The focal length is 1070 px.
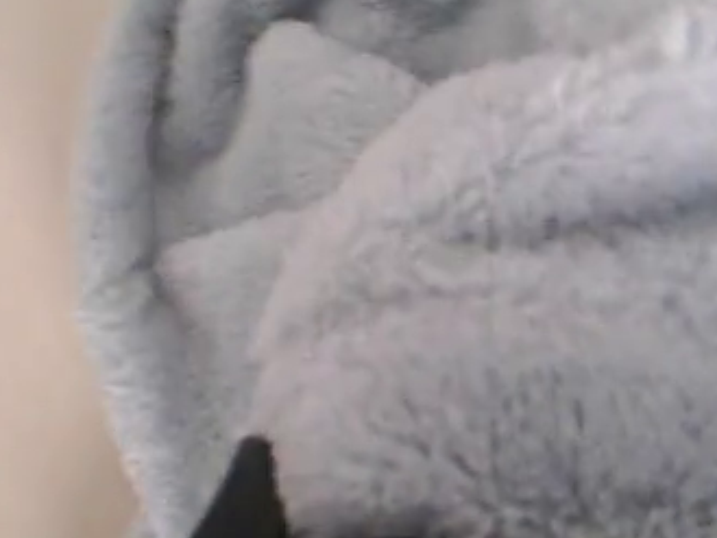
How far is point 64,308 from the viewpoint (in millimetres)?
231

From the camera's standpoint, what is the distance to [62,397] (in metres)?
0.23

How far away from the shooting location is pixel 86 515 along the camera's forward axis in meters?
0.21

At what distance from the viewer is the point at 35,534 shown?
218mm

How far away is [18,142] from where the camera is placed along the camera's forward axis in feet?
0.82

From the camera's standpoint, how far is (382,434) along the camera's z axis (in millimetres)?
100

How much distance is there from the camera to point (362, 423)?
10.1 cm
